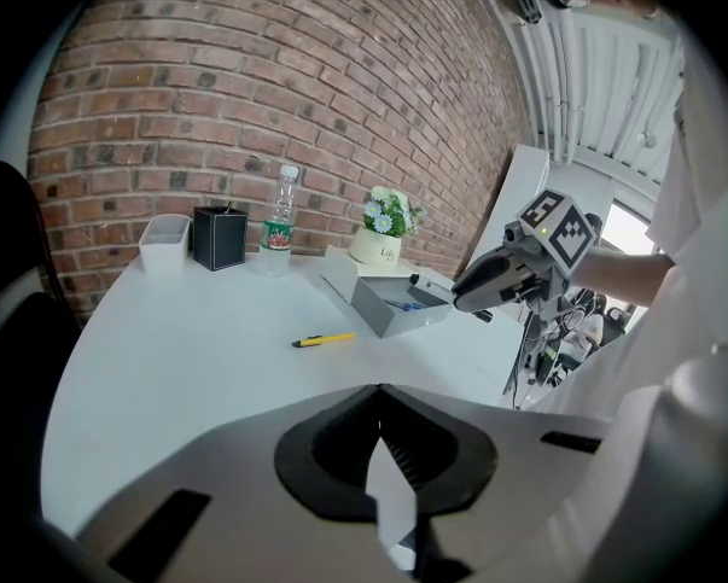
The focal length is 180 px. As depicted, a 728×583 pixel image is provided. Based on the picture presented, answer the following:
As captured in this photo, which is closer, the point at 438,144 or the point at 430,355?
the point at 430,355

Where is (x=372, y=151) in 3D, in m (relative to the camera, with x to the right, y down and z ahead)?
(0.024, -0.466, 0.515)

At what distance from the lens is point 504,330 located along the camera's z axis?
1.722 feet

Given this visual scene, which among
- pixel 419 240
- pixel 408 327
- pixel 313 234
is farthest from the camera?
pixel 419 240

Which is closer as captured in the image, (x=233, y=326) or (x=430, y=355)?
(x=233, y=326)

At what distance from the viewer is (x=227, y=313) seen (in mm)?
244

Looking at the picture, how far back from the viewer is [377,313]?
31.6 centimetres

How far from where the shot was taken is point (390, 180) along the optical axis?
2.030ft

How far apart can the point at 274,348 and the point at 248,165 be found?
439mm

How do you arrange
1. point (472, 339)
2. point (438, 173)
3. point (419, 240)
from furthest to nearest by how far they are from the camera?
point (419, 240), point (438, 173), point (472, 339)

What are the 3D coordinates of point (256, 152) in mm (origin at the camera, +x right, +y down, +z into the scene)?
(-267, -340, 348)

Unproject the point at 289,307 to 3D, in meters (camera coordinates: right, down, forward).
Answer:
(-0.133, 0.028, 0.310)

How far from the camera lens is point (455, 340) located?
1.235 feet

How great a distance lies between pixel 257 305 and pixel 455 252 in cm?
134.9

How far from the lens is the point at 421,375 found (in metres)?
0.255

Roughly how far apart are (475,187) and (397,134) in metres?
0.765

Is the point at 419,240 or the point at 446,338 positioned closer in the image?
the point at 446,338

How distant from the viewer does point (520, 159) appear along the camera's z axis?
926 millimetres

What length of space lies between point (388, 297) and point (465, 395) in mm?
280

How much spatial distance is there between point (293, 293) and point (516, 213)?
1548 mm

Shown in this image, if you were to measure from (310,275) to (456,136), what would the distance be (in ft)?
3.110

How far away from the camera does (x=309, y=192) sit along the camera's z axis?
48.5cm

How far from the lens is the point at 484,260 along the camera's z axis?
0.761 ft
